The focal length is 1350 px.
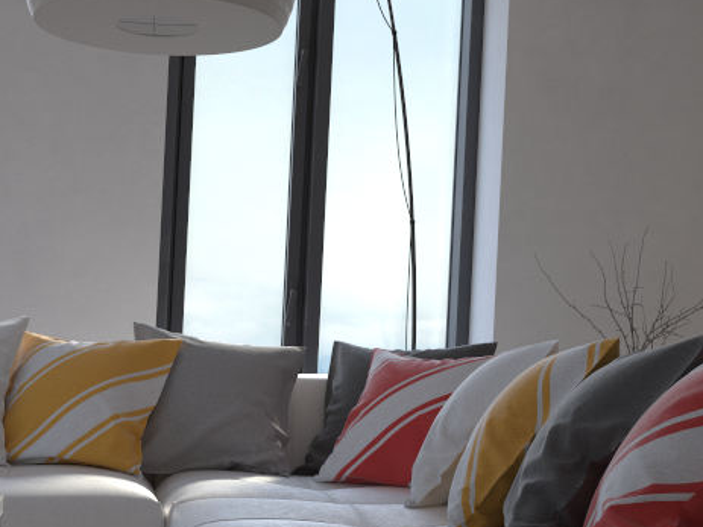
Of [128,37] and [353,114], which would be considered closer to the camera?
[128,37]

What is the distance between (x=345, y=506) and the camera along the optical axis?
308 centimetres

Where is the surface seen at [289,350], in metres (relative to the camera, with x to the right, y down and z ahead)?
(-0.19, 0.27, 4.16)

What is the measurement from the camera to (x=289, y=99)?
18.6 feet

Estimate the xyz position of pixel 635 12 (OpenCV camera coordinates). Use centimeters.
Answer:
(109, -96, 547)

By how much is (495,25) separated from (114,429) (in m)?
2.61

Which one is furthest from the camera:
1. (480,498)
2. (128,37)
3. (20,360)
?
(20,360)

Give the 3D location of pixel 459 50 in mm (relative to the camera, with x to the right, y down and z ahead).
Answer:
(443, -887, 5814)

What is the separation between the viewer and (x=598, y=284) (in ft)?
17.6

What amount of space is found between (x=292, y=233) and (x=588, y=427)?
3.28 metres

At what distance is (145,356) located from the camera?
12.9 feet

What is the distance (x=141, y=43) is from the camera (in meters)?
3.05

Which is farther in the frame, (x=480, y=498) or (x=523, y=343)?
(x=523, y=343)

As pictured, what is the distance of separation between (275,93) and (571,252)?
1.37 meters

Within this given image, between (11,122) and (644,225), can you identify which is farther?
(644,225)

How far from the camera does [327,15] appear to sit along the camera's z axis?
559cm

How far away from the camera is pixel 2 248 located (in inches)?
195

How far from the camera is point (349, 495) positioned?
3406 mm

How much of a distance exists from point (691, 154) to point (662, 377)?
3278 millimetres

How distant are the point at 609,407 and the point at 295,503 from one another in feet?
2.92

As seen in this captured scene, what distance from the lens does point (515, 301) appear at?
5301 mm

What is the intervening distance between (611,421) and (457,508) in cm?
48

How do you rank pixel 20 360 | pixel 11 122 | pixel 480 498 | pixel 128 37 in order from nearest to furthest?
pixel 480 498, pixel 128 37, pixel 20 360, pixel 11 122
